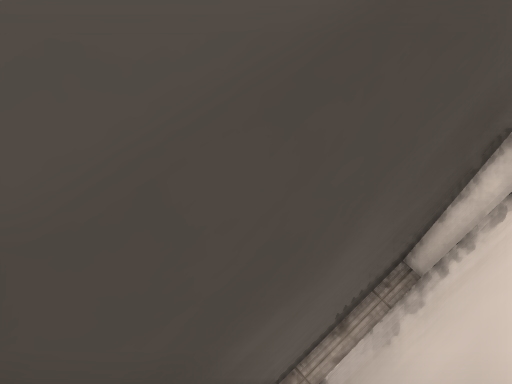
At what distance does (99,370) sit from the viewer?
194mm

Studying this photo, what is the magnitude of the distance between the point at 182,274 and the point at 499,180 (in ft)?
4.053

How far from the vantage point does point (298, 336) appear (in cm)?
79.9

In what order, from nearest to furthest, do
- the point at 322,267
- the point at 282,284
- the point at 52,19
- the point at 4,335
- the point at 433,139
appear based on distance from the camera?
1. the point at 52,19
2. the point at 4,335
3. the point at 282,284
4. the point at 433,139
5. the point at 322,267

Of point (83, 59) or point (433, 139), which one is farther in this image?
point (433, 139)

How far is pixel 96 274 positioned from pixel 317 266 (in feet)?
0.998

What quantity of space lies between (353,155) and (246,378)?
0.526 m

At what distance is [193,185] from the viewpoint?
0.456ft

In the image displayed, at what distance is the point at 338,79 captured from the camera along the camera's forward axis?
16.1cm

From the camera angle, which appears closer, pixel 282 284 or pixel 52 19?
pixel 52 19

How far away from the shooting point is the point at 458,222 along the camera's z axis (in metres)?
1.430

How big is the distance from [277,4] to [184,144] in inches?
1.73

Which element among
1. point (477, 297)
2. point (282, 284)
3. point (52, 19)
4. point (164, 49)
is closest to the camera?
point (52, 19)

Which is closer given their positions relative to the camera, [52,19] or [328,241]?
[52,19]

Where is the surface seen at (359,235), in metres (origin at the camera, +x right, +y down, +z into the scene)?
(0.113, 0.048, 0.468)

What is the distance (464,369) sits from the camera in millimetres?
151

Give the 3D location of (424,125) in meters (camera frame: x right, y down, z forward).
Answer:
(0.126, -0.050, 0.319)

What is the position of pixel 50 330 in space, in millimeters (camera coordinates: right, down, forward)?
(-66, 45, 138)

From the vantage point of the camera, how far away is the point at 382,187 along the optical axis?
1.216 ft

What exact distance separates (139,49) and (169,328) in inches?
6.74

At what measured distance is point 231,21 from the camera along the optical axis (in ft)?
0.326

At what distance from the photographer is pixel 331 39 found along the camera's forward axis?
0.137 meters

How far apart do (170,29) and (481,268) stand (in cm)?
33.8
